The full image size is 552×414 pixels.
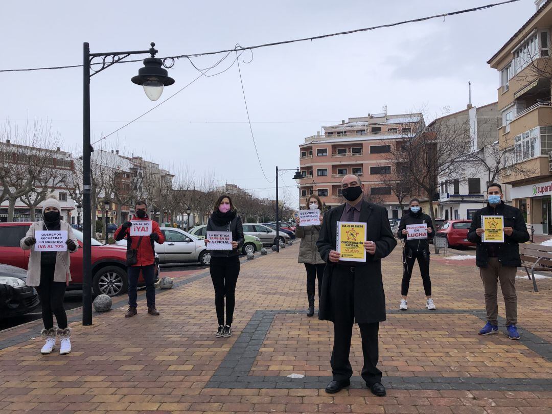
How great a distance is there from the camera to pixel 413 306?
7559mm

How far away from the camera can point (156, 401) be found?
375 cm

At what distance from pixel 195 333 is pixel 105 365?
4.81ft

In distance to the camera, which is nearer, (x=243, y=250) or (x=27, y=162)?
(x=243, y=250)

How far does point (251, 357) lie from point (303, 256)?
234 centimetres

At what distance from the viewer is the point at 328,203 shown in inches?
2763

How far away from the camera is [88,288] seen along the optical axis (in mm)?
6504

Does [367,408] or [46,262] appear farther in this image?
[46,262]

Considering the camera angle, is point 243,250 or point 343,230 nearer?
point 343,230

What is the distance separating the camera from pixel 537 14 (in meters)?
24.4

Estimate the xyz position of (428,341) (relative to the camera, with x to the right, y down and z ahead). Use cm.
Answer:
(189, 168, 541)

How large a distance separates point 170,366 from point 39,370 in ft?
4.59

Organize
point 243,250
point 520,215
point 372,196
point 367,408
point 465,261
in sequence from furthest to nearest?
point 372,196, point 243,250, point 465,261, point 520,215, point 367,408

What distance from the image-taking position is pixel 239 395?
3850mm

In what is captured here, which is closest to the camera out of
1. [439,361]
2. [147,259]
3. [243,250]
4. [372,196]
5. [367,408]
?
[367,408]

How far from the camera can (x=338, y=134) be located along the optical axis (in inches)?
3100

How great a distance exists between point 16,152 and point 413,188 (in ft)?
91.5

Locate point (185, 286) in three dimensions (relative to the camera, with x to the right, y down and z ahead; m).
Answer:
(-2.15, 1.89, 10.35)

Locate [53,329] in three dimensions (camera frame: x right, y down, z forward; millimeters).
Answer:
(-2737, 1511, 5344)

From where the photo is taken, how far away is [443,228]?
76.8ft

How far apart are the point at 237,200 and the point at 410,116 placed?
48.4 meters

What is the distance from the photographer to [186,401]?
12.3 feet

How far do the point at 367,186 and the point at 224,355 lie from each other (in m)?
64.2
